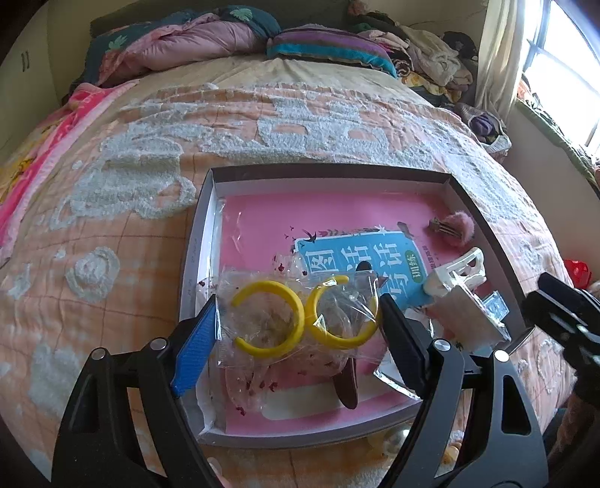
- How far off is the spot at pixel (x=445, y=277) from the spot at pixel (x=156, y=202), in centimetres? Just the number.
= 29.7
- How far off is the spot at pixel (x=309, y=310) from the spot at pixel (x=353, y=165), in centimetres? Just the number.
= 18.4
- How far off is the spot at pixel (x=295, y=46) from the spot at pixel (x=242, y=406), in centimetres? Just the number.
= 109.9
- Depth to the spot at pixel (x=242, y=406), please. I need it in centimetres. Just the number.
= 11.5
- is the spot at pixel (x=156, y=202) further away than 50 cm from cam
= No
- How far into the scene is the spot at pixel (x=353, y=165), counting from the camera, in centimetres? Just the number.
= 23.5
